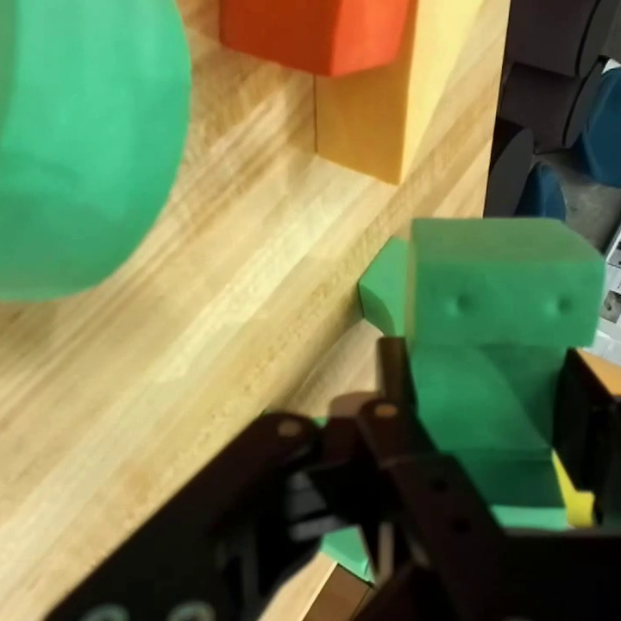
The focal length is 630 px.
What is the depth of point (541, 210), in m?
3.273
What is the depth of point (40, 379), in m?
0.166
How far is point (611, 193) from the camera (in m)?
4.329
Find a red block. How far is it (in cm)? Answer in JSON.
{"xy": [329, 37], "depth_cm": 15.6}
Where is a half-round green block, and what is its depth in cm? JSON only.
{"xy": [14, 128], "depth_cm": 9.3}
